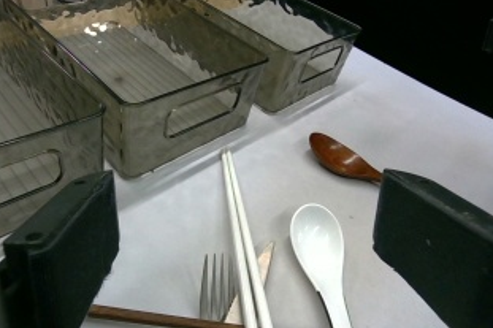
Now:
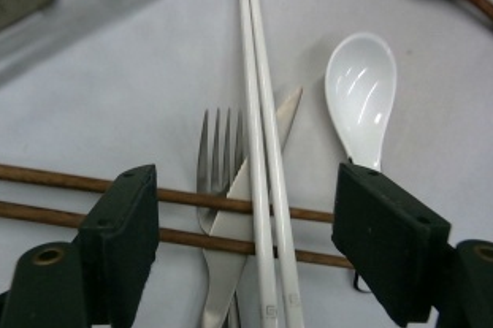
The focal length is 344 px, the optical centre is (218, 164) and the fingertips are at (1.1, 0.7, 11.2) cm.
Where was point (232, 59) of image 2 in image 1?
[222, 225]
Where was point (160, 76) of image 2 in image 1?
[171, 237]
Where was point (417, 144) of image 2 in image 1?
[372, 282]
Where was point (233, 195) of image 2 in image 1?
[229, 321]
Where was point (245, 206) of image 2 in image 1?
out of view
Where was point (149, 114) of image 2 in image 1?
[163, 263]
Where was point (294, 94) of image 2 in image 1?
[269, 246]
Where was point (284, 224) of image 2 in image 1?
out of view
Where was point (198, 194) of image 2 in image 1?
[201, 319]
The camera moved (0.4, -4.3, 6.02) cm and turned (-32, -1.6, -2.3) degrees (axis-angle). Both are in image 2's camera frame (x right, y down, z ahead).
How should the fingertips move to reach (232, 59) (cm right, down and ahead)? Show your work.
Match in image 1: (222, 225)
Lens distortion: small
Without the rotation = (222, 225) rotated by (32, 1.6, 2.3) degrees = (234, 26)
Shift in y = 26 - 59 = -33 px
Pixels from centre = 26 - 164 = -138 px
Depth = (focal length * move down - pixels from centre * move ahead) / shift = (344 * (-4.3) - (-138) * 6.02) / (-33) = (-1479.2 - (-830.76)) / (-33) = -648.44 / (-33) = 19.6 cm
Right of the camera = (x - centre x) * depth / focal length = (232 - 218) * 19.6 / 344 = 0.8 cm
Down from the camera = (y - centre y) * depth / focal length = (59 - 164) * 19.6 / 344 = -6.0 cm
Offset = (right, down, depth) - fingertips = (0.8, -6.0, 19.6) - (1.1, 0.7, 11.2) = (-0.3, -6.7, 8.4) cm
Is that point where the fingertips would close? no
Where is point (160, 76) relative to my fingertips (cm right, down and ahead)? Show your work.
Match in image 1: (171, 237)
Lens distortion: small
Without the rotation = (171, 237) rotated by (32, 1.6, 2.3) degrees = (180, 37)
Shift in y = 37 - 76 = -39 px
Pixels from centre = 37 - 164 = -127 px
Depth = (focal length * move down - pixels from centre * move ahead) / shift = (344 * (-4.3) - (-127) * 6.02) / (-39) = (-1479.2 - (-764.54)) / (-39) = -714.66 / (-39) = 18.3 cm
Right of the camera = (x - centre x) * depth / focal length = (160 - 218) * 18.3 / 344 = -3.1 cm
Down from the camera = (y - centre y) * depth / focal length = (76 - 164) * 18.3 / 344 = -4.7 cm
Offset = (right, down, depth) - fingertips = (-3.1, -4.7, 18.3) - (1.1, 0.7, 11.2) = (-4.2, -5.4, 7.1) cm
Is that point where the fingertips would close? no
